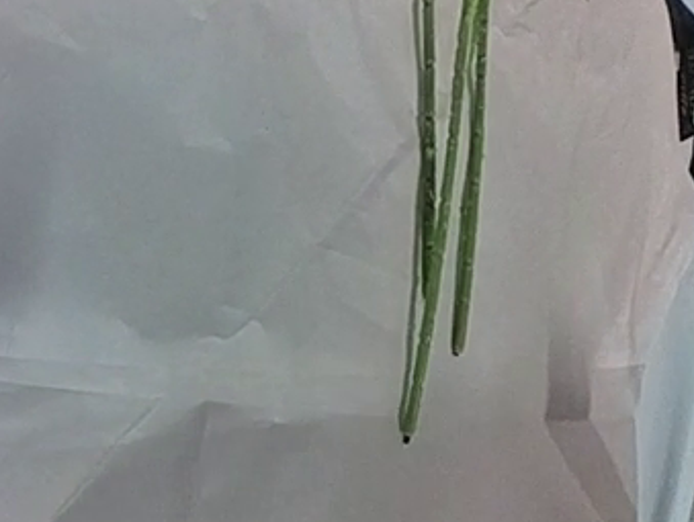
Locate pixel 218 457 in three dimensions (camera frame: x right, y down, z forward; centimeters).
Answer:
(-4.1, 6.4, 21.8)

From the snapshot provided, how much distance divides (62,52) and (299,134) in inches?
3.55

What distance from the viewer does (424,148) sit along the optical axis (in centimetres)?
29.1

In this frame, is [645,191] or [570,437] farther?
[645,191]

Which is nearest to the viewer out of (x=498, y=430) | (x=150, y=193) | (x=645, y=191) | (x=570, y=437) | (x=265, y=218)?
(x=150, y=193)

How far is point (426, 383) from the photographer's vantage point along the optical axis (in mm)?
299

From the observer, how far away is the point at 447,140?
0.302 meters

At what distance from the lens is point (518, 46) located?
13.74 inches

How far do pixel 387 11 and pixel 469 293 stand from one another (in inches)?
5.14

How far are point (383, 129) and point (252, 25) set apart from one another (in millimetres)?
73

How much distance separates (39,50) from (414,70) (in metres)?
0.162

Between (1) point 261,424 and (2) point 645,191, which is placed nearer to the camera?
(1) point 261,424

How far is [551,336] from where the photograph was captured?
387 mm

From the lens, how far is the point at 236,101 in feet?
0.714

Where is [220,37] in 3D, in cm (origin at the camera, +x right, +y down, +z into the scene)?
(-3.9, -7.1, 21.1)

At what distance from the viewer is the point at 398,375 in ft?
0.933

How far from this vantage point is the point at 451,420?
1.036ft

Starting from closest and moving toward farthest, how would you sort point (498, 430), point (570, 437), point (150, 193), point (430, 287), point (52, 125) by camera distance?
point (52, 125) → point (150, 193) → point (430, 287) → point (498, 430) → point (570, 437)

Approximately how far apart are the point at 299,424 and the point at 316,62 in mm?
130

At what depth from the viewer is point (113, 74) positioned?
0.184 metres

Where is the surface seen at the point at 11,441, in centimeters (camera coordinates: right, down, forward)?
(-8.8, 4.9, 16.7)

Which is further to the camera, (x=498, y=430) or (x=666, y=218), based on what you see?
(x=666, y=218)

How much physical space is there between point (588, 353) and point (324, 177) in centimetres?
25.9
